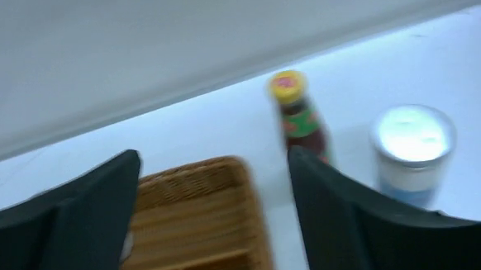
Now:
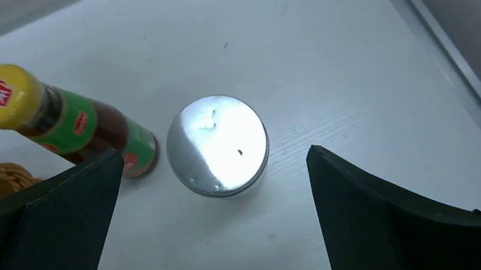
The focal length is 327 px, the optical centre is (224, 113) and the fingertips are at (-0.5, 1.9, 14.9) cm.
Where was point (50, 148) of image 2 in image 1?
[290, 129]
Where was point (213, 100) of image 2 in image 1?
[410, 107]
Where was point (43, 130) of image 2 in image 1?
[295, 113]
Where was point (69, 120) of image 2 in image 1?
[306, 113]
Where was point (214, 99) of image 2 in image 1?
[410, 107]
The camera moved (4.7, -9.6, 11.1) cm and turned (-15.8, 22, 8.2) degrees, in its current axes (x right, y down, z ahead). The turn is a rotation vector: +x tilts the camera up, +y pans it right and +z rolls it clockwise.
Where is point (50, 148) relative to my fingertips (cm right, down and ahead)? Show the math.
In image 1: (290, 129)
Lens distortion: small
With the camera's turn undone = (290, 129) rotated by (15.8, -22, -8.2) degrees = (157, 36)
Disparity in y = 36 − 148 = -112 px
Pixels from centre = 36 − 113 = -77 px
Depth = (focal length × move down − pixels from centre × move ahead) / disparity = (327 × (-9.6) − (-77) × 11.1) / (-112) = (-3139.2 − (-854.7)) / (-112) = -2284.5 / (-112) = 20.4 cm
Right of the camera = (x − centre x) × depth / focal length = (50 − 224) × 20.4 / 327 = -10.9 cm
Down from the camera = (y − centre y) × depth / focal length = (148 − 113) × 20.4 / 327 = 2.2 cm
Offset = (right, down, depth) − fingertips = (-10.9, 2.2, 20.4) − (-0.5, 1.9, 14.9) = (-10.4, 0.3, 5.5) cm
If I closed now, would that point be between the fingertips? no
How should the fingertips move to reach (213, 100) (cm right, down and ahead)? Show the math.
In image 1: (410, 107)
Lens distortion: small
With the camera's turn undone = (410, 107) rotated by (15.8, -22, -8.2) degrees = (264, 4)
Disparity in y = 4 − 100 = -96 px
Pixels from centre = 4 − 113 = -109 px
Depth = (focal length × move down − pixels from centre × move ahead) / disparity = (327 × (-9.6) − (-109) × 11.1) / (-96) = (-3139.2 − (-1209.9)) / (-96) = -1929.3 / (-96) = 20.1 cm
Right of the camera = (x − centre x) × depth / focal length = (213 − 224) × 20.1 / 327 = -0.7 cm
Down from the camera = (y − centre y) × depth / focal length = (100 − 113) × 20.1 / 327 = -0.8 cm
Offset = (right, down, depth) − fingertips = (-0.7, -0.8, 20.1) − (-0.5, 1.9, 14.9) = (-0.2, -2.7, 5.2) cm
If I closed now, would that point be between the fingertips? no
